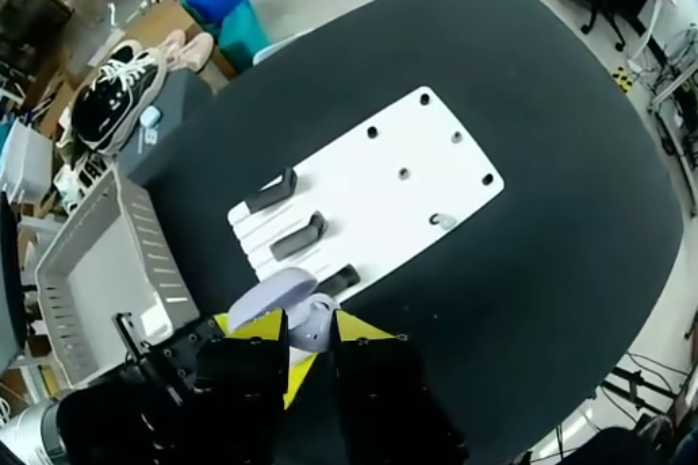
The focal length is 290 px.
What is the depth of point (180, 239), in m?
0.365
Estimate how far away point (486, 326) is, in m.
0.257
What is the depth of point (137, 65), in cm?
53.9
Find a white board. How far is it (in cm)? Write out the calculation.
Position in the image: (380, 188)
Edges: (326, 146), (403, 263)
Span in pixels = √((403 − 326)² + (263 − 146)²) = 140 px
Actual span ≈ 15.8 cm
Depth = focal length × actual span / span in pixels = 290 × 15.8 / 140 = 32.7 cm
